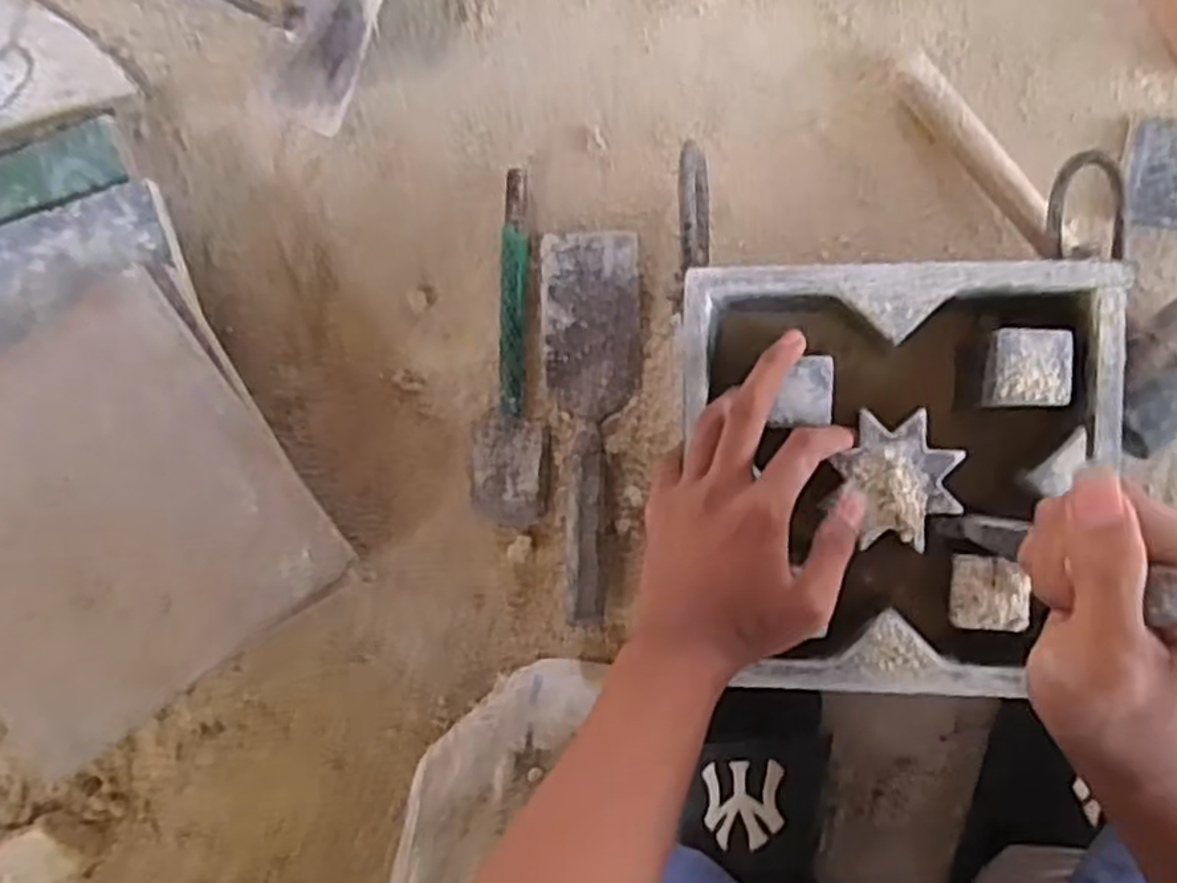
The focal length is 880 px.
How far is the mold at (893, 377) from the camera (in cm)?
50.7
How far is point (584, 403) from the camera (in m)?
0.590
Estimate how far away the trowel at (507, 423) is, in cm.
62.0
